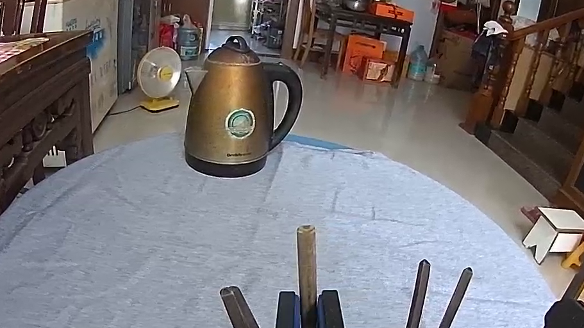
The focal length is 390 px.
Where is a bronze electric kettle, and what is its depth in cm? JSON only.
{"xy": [232, 136], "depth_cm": 64.5}
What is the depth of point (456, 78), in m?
4.471
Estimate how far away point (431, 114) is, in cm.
340.9
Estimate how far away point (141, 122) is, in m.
2.307
